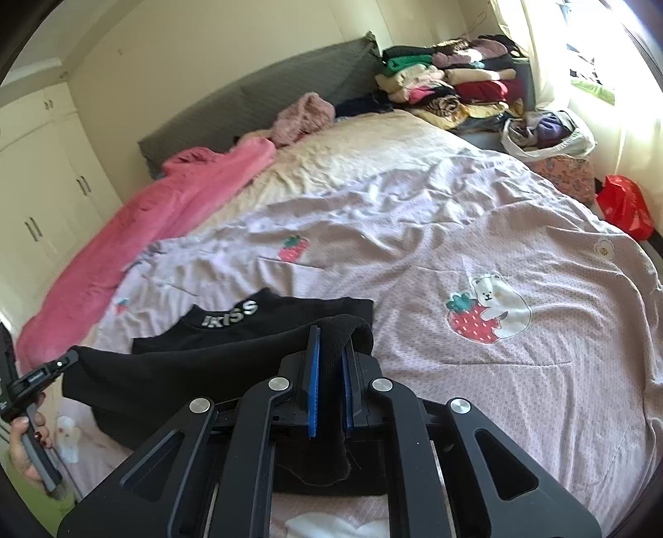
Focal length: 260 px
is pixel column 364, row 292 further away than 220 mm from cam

yep

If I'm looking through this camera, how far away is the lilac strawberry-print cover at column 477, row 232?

The depth is 295 mm.

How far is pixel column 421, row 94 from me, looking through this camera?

That's 1130 mm.

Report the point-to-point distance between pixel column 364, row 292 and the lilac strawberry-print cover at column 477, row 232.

Around 173 mm.

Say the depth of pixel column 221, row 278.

The camera is 428 mm from pixel column 221, row 278.

